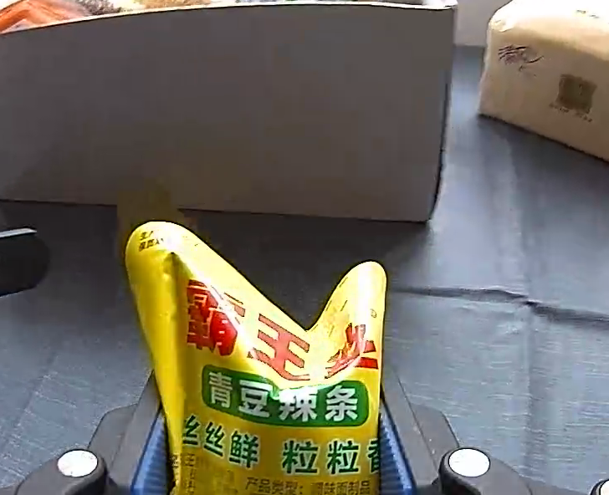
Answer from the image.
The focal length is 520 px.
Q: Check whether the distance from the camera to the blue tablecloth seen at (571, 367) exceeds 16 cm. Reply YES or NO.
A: YES
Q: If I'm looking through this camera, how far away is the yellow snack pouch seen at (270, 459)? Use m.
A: 0.085 m
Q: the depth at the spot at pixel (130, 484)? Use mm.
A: 71 mm
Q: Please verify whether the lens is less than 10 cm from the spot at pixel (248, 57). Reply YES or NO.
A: NO
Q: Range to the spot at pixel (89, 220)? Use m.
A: 0.294 m
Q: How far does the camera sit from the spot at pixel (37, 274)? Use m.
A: 0.150 m
